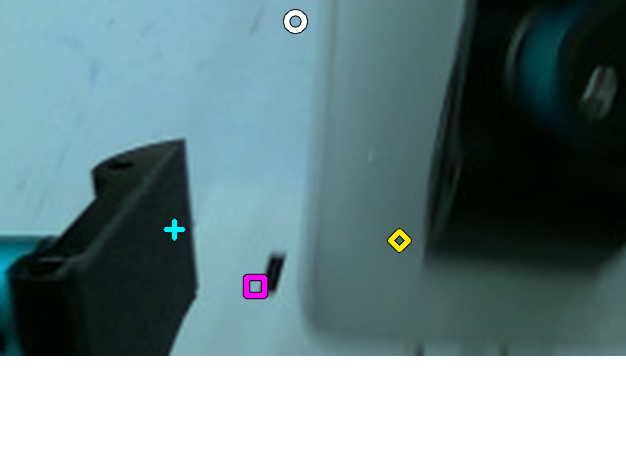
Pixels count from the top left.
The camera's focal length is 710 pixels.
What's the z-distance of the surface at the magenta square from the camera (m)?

0.209 m, roughly.

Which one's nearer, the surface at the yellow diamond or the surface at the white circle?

Closer: the surface at the yellow diamond

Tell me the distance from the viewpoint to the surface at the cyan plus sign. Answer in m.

The camera is 0.103 m from the surface at the cyan plus sign.

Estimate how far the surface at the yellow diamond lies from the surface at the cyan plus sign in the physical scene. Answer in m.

It's about 0.039 m.

